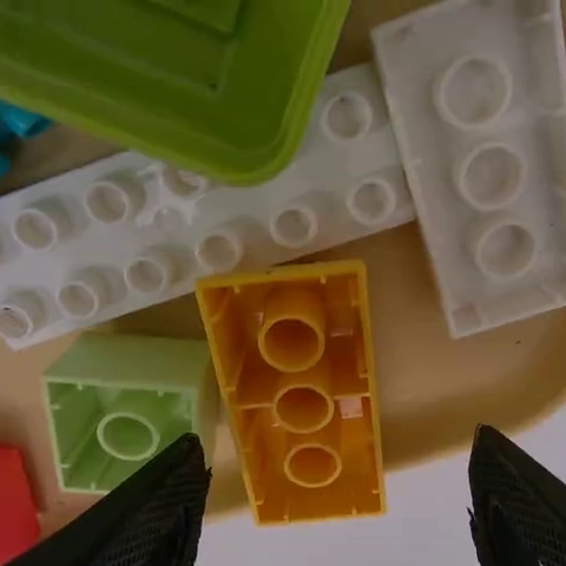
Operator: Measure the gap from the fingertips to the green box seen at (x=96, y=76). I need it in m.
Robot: 0.078 metres.
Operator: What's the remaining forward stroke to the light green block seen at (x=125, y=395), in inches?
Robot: 0.4 inches.
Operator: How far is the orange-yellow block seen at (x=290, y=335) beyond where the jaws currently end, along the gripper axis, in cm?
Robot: 1.3 centimetres.
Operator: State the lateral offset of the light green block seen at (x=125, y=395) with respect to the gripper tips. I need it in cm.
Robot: 4.6 centimetres to the left.
